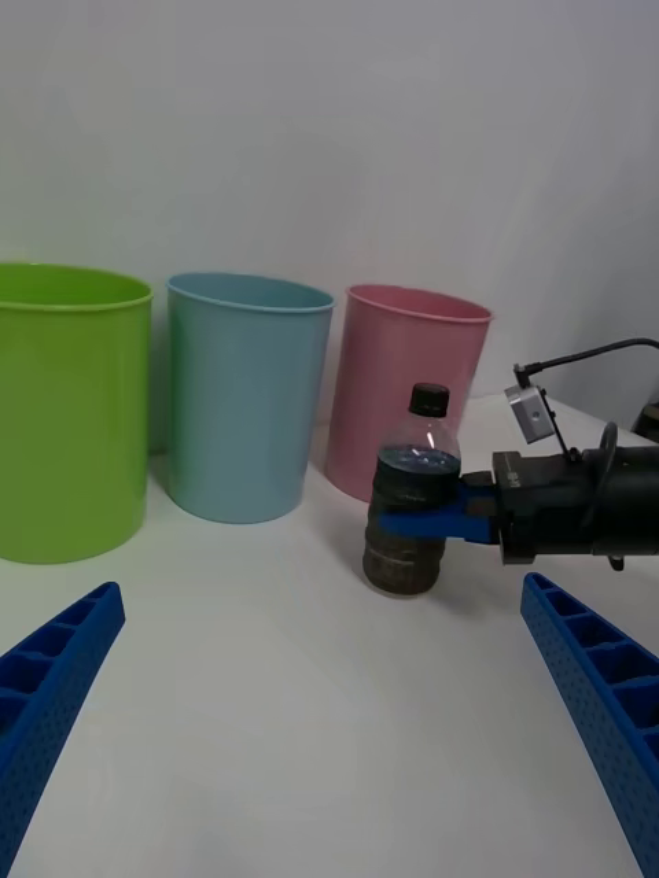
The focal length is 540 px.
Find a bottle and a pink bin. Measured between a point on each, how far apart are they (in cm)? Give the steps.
Bottle: pixel (422, 461), depth ≈ 38.5 cm
Pink bin: pixel (385, 343), depth ≈ 51.1 cm
Gap across the image ≈ 10.8 cm
Depth gap = 51.1 - 38.5 = 12.6 cm
Total distance = √(gap across the image² + depth gap²) = √(10.8² + 12.6²) = 16.6 cm
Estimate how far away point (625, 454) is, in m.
0.338
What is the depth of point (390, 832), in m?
0.285
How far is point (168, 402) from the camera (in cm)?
57.5
